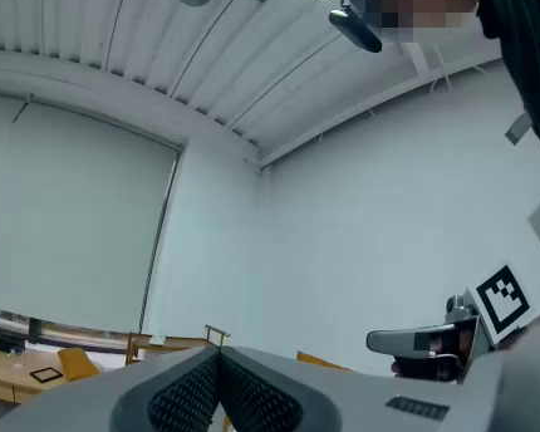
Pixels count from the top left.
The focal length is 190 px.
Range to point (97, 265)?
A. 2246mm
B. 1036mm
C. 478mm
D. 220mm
B
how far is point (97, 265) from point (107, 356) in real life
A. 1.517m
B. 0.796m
B
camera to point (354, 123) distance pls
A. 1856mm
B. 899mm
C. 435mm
A
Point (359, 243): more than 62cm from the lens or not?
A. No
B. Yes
B
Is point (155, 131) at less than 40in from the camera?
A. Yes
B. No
B
